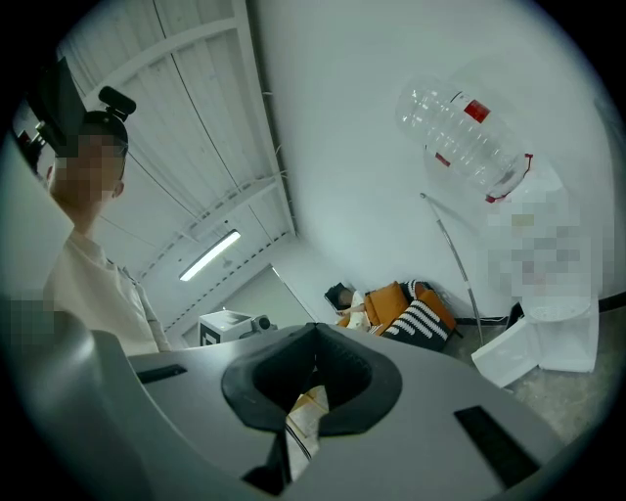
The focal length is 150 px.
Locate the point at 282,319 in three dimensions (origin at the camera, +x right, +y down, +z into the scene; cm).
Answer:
(-77.8, 154.9, 323.2)

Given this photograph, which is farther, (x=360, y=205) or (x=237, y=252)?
(x=237, y=252)

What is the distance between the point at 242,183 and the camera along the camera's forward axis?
1.867m

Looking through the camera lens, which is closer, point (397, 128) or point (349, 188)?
point (397, 128)

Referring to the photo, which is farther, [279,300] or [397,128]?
[279,300]

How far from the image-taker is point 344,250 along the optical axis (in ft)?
6.907

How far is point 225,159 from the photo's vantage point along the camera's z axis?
1427mm

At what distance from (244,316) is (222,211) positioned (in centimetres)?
218.5

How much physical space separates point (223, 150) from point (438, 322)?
2.597 m

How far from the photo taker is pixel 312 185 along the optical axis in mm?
1680

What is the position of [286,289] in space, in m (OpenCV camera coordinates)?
(-0.719, 0.881, 3.511)

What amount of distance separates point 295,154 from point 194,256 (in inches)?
92.10

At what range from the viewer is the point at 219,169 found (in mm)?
1481

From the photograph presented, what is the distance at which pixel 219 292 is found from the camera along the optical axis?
3.394 meters

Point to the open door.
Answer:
(510,353)

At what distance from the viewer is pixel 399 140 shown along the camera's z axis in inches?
23.32

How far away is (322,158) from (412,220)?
929 mm

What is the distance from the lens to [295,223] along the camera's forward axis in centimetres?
344.8
